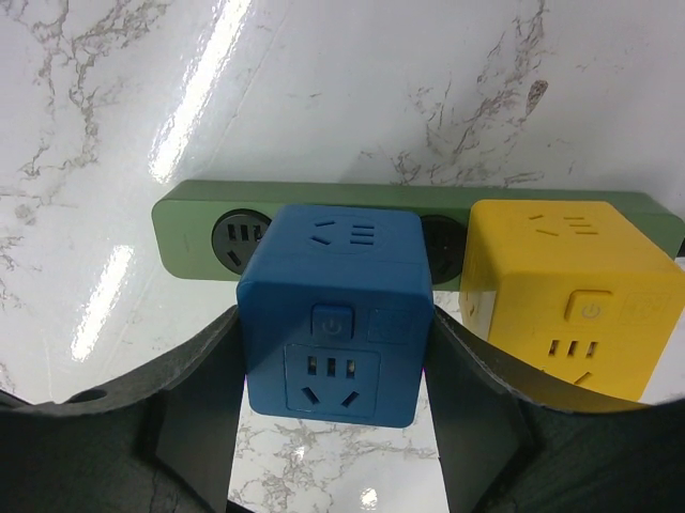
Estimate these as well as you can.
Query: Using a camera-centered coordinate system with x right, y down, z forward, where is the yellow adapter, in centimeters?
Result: (7.3, 1.0, 13.3)
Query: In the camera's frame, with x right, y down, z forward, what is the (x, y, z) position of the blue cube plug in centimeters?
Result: (-0.1, 1.1, 12.3)
